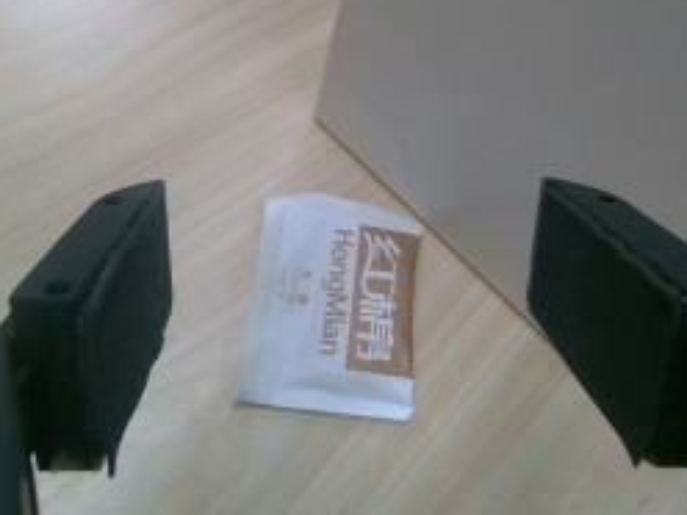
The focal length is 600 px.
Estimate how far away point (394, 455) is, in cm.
15.9
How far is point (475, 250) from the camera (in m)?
0.185
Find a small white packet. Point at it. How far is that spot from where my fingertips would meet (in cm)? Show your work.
Where the fingertips would meet: pixel (345, 223), depth ~ 11.4 cm
Small white packet: pixel (328, 341), depth ~ 16.9 cm
Forward = object depth - fingertip depth = 16.9 - 11.4 = 5.5 cm
Right of the fingertips ~ 0.0 cm
Down from the fingertips ~ 3.7 cm
Straight-line distance = sqrt(forward**2 + right**2 + down**2) = sqrt(5.5**2 + 0.0**2 + 3.7**2) = 6.6 cm
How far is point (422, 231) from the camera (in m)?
0.197
